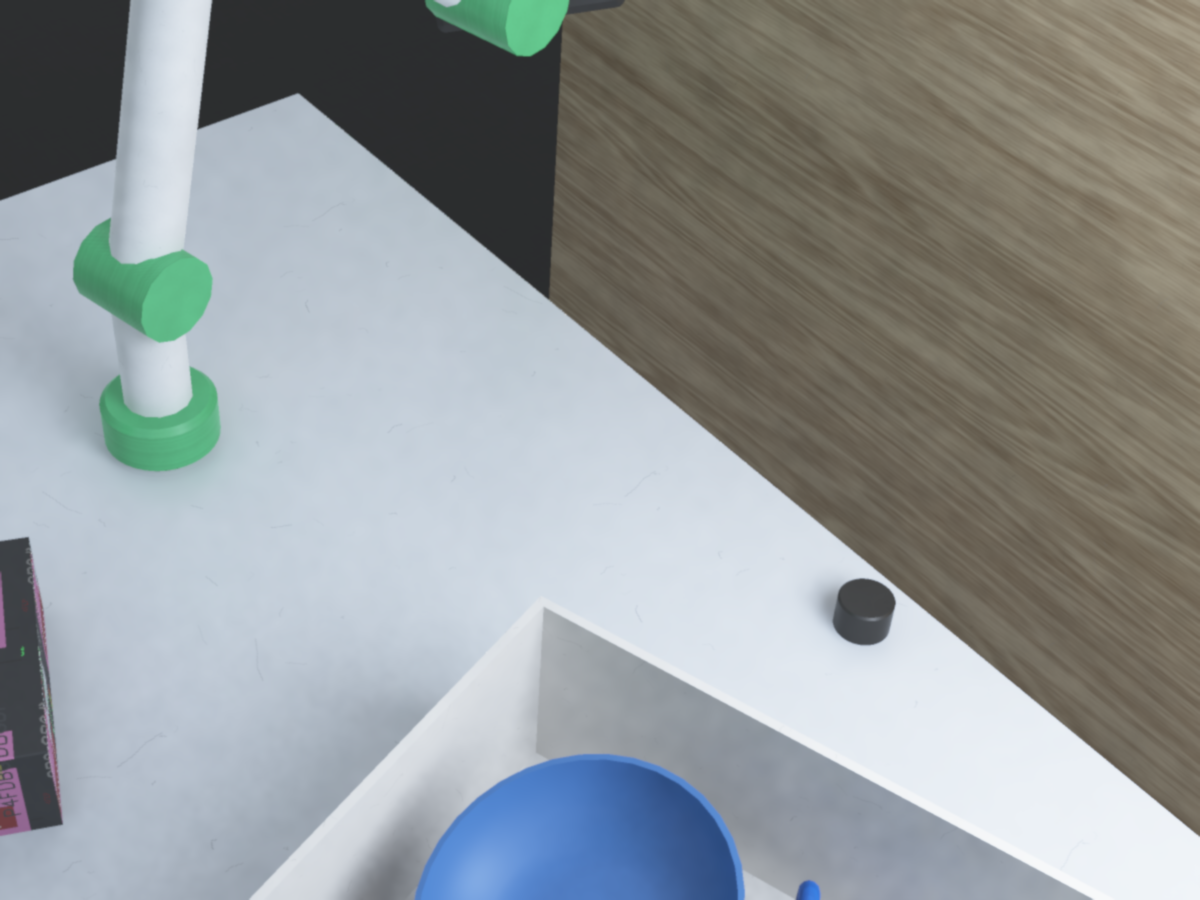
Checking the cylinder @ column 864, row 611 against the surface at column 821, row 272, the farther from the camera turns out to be the surface at column 821, row 272.
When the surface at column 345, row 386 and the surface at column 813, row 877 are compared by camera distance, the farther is the surface at column 345, row 386.
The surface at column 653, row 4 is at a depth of 1581 mm.
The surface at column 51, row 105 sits 2746 mm from the camera.
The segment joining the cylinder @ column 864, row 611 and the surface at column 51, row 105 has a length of 1960 mm.
